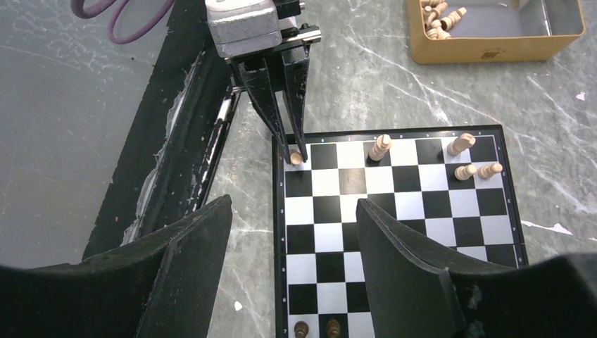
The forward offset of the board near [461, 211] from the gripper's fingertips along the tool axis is one hundred five millimetres.
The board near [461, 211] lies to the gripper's right.
